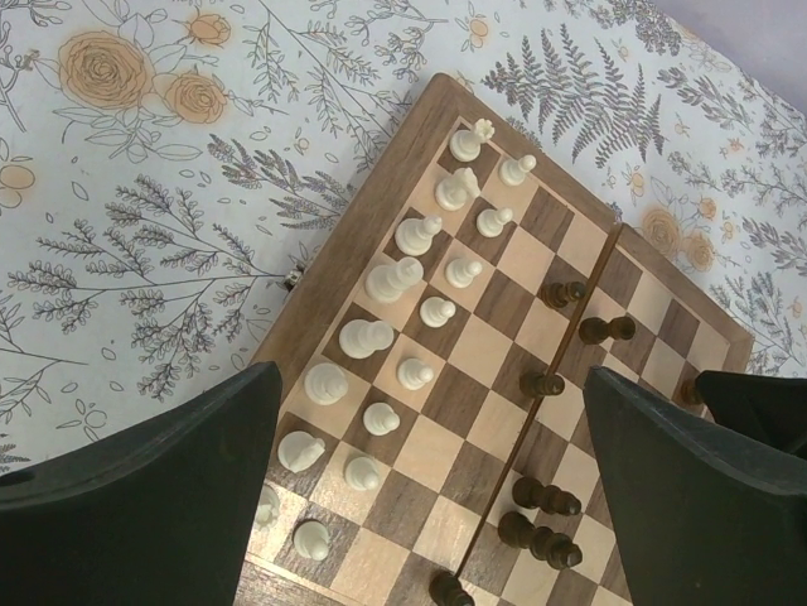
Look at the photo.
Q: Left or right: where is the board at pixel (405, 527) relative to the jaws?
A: left
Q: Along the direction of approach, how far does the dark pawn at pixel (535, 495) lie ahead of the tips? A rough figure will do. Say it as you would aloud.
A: three centimetres
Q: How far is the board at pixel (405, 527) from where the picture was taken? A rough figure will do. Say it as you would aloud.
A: twenty-seven centimetres
